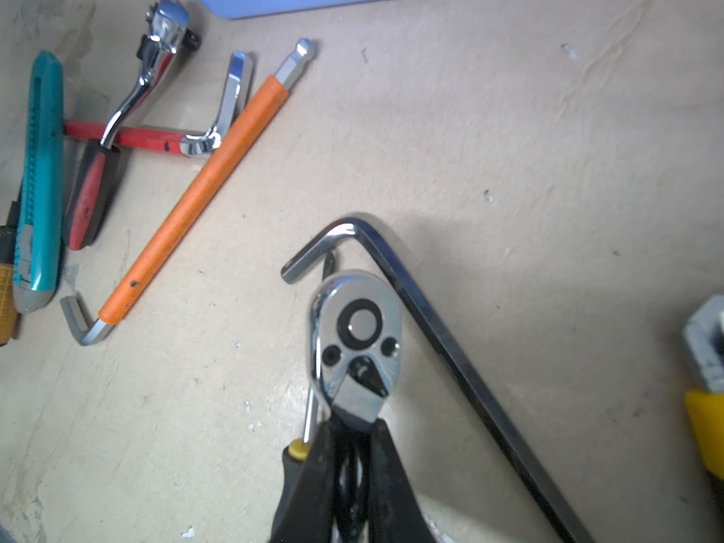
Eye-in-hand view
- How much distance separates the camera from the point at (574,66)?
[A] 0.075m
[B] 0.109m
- [B] 0.109m
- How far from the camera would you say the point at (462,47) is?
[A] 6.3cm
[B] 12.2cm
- [B] 12.2cm
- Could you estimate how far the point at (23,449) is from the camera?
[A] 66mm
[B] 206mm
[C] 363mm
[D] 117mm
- [B] 206mm
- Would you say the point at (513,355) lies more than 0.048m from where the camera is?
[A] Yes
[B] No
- [A] Yes
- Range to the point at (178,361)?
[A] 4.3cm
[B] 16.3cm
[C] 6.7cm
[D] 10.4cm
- [B] 16.3cm
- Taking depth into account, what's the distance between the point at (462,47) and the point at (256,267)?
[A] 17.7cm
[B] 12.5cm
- [B] 12.5cm
